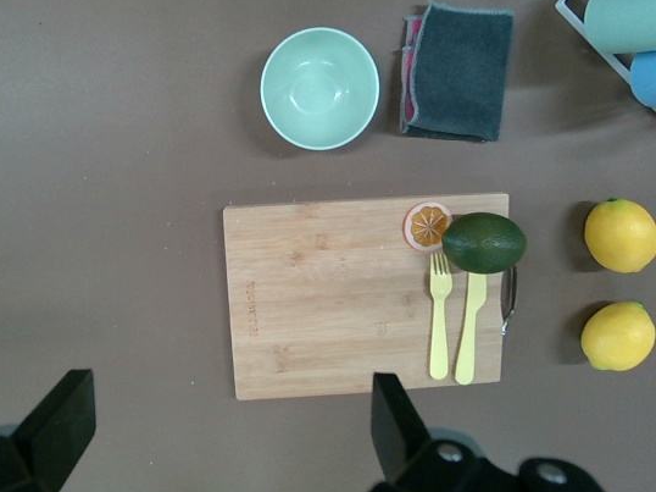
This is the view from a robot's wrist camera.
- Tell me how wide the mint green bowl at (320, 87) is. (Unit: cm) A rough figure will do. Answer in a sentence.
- For the mint green bowl at (320, 87), the width is 12 centimeters.
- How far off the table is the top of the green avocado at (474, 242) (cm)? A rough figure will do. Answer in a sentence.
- Measured up from the table, the highest point of the green avocado at (474, 242) is at 8 centimeters.
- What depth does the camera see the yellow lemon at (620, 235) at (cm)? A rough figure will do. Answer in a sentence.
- The picture puts the yellow lemon at (620, 235) at a depth of 51 centimeters.
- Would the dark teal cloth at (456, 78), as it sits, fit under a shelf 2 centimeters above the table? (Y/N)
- N
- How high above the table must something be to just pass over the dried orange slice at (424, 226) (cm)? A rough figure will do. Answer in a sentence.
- The top of the dried orange slice at (424, 226) is 2 centimeters above the table.
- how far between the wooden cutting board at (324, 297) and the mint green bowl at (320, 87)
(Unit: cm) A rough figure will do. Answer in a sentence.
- The distance of the wooden cutting board at (324, 297) from the mint green bowl at (320, 87) is about 24 centimeters.
